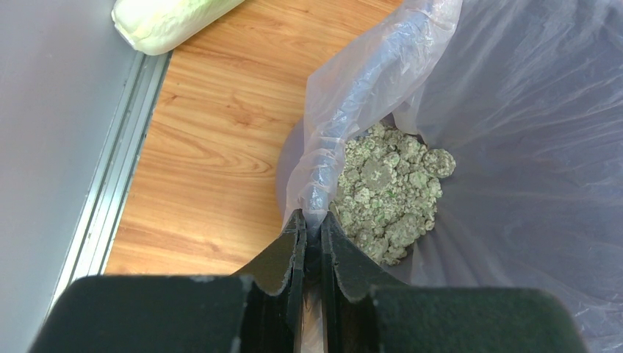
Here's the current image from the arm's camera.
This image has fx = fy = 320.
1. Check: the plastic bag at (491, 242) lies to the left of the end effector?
No.
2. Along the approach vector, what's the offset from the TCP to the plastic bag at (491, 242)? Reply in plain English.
The approach depth from the fingertips to the plastic bag at (491, 242) is about 7.2 cm.
